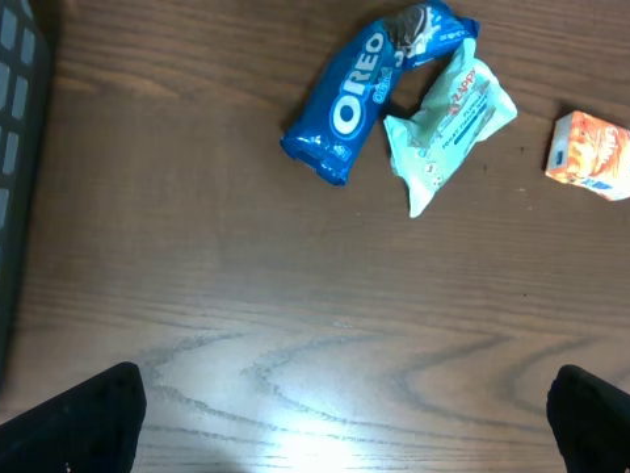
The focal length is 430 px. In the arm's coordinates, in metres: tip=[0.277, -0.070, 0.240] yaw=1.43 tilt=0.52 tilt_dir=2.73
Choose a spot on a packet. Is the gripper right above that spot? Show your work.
Packet: at (418, 34)
Going straight down, the gripper lands at: (297, 291)
Offset right in the picture ~ 0.085 m
Offset up in the picture ~ 0.193 m
Picture right, in the arm's axes = (cos(yaw), sin(yaw)) = (cos(1.43), sin(1.43)) = (0.140, 0.990)
Picture up, in the arm's axes = (-sin(yaw), cos(yaw)) = (-0.990, 0.140)
Move = offset right * picture right + offset up * picture up = 0.085 * (0.140, 0.990) + 0.193 * (-0.990, 0.140) = (-0.179, 0.111) m
Target = tip + move = (0.277, -0.070) + (-0.179, 0.111) = (0.098, 0.041) m
Length of the move = sqrt((-0.179)**2 + 0.111**2) = 0.211 m
Lined up (within 0.02 m)? 0.211 >= 0.02, so no
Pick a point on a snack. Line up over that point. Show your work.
Snack: at (467, 107)
Going straight down, the gripper lands at: (297, 291)
Offset right in the picture ~ 0.121 m
Offset up in the picture ~ 0.139 m
Picture right, in the arm's axes = (cos(yaw), sin(yaw)) = (cos(1.43), sin(1.43)) = (0.140, 0.990)
Picture up, in the arm's axes = (-sin(yaw), cos(yaw)) = (-0.990, 0.140)
Move = offset right * picture right + offset up * picture up = 0.121 * (0.140, 0.990) + 0.139 * (-0.990, 0.140) = (-0.121, 0.139) m
Target = tip + move = (0.277, -0.070) + (-0.121, 0.139) = (0.156, 0.069) m
Length of the move = sqrt((-0.121)**2 + 0.139**2) = 0.184 m
Lined up to begin with (within 0.02 m)? 0.184 >= 0.02, so no
